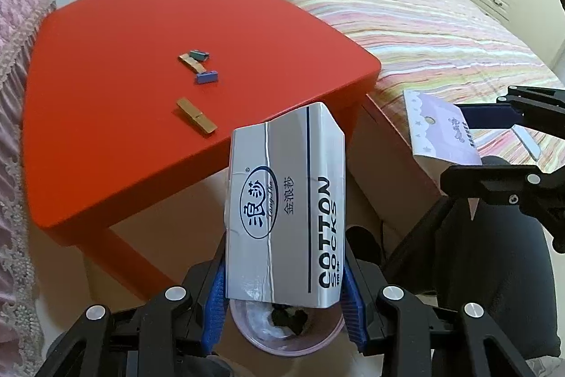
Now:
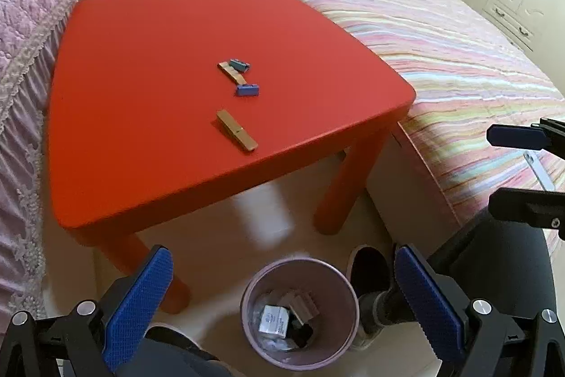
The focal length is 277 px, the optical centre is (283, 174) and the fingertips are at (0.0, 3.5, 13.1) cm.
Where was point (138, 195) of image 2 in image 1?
[106, 188]
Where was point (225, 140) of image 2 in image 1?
[186, 127]
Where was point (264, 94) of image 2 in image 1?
[225, 79]
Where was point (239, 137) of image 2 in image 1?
[199, 122]
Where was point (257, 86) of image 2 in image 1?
[216, 73]
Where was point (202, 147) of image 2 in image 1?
[164, 136]
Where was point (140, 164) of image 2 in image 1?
[107, 159]
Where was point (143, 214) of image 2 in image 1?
[112, 206]
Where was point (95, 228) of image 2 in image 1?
[68, 225]
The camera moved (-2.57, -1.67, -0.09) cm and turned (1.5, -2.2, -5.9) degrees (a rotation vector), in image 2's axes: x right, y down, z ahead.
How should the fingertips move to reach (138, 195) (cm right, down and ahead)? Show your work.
In image 1: (106, 188)
Lens distortion: too large to triangulate
Depth ~ 22.7 cm
Right of the camera ~ -13.2 cm
Down from the camera ~ 1.9 cm
From the fingertips = (right, down, depth) - fingertips = (-13.2, 1.9, 22.7) - (0.0, 3.5, 13.1) = (-13.2, -1.6, 9.6) cm
Between the fingers? no
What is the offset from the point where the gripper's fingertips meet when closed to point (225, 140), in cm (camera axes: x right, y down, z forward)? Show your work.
In image 1: (186, 127)
Lens distortion: too large to triangulate
Depth ~ 27.8 cm
Right of the camera ~ -6.0 cm
Down from the camera ~ -3.4 cm
From the fingertips = (right, down, depth) - fingertips = (-6.0, -3.4, 27.8) - (0.0, 3.5, 13.1) = (-6.0, -6.9, 14.7) cm
Between the fingers? no
